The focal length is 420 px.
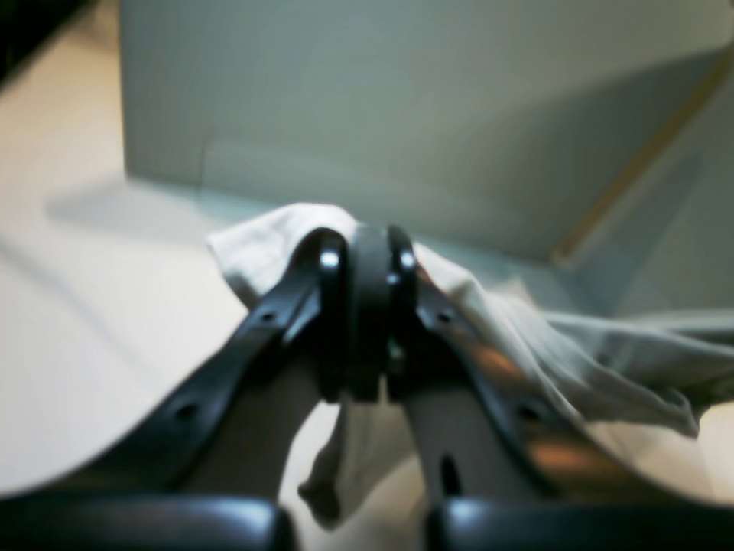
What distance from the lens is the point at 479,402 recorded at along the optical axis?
0.219 ft

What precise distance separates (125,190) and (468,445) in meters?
0.588

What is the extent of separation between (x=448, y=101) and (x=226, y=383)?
57.4 cm

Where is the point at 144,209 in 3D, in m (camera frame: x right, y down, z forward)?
(-0.283, -0.084, 0.522)

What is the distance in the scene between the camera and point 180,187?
1.891ft

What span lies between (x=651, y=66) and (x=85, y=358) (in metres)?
0.762

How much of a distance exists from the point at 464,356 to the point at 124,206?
55.4 centimetres

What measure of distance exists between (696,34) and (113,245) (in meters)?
0.781

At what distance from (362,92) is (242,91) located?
0.498 feet

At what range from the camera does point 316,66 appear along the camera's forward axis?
20.24 inches

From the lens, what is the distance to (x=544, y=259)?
2.593 feet

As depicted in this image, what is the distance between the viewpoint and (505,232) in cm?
73.3

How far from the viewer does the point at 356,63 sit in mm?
518

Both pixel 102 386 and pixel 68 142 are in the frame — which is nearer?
pixel 102 386

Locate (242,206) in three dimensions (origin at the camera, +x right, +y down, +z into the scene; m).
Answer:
(-0.179, -0.100, 0.595)

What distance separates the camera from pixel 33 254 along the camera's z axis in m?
0.423

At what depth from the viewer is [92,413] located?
337mm

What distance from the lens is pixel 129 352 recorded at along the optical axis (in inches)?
15.13

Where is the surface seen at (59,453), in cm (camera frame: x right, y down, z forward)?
(-23.7, 13.7, 31.0)

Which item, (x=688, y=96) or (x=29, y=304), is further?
(x=688, y=96)
